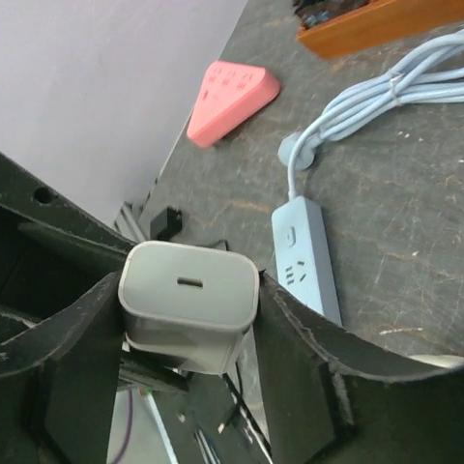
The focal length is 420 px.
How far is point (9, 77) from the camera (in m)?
0.64
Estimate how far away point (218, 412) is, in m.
0.44
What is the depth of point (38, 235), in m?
0.17
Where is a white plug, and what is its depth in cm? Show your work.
Pixel: (188, 290)
Endpoints: (118, 296), (254, 319)
Size in the image = √((254 − 118)² + (319 − 296)²) = 138 px
Physical size ≈ 4.2 cm
Depth = focal length × physical size / size in the image = 420 × 4.2 / 138 = 12.8 cm
